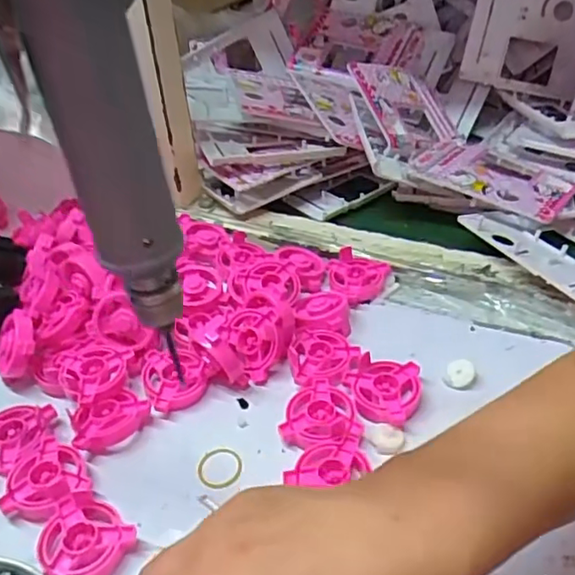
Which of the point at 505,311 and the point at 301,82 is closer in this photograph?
the point at 505,311

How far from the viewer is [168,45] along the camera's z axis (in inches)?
20.78

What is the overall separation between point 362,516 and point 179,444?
0.213 m

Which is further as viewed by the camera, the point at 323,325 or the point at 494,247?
the point at 494,247

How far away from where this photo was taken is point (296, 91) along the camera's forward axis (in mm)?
655

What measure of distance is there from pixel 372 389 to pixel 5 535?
0.833 ft

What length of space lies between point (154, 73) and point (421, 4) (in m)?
0.399

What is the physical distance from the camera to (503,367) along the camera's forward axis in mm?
441

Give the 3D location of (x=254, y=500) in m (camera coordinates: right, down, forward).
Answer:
(-0.013, 0.086, 0.239)

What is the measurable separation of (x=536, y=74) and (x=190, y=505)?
63.7 centimetres

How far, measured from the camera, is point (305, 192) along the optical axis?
2.127 ft

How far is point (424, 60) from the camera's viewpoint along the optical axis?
2.411 feet

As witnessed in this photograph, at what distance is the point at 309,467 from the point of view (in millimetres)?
371

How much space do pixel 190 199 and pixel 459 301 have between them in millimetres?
297

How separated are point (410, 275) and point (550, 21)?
1.253 feet

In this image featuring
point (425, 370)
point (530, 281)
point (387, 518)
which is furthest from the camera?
point (530, 281)

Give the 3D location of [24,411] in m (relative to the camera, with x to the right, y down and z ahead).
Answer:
(-0.187, 0.088, 0.419)

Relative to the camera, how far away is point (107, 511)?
0.360 m

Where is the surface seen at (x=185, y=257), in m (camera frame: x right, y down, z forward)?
(-0.093, -0.027, 0.542)

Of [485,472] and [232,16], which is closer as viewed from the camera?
[485,472]

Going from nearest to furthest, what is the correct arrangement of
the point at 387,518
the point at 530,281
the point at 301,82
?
the point at 387,518 → the point at 530,281 → the point at 301,82

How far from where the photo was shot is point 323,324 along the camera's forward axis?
0.468m

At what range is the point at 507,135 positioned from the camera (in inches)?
26.18
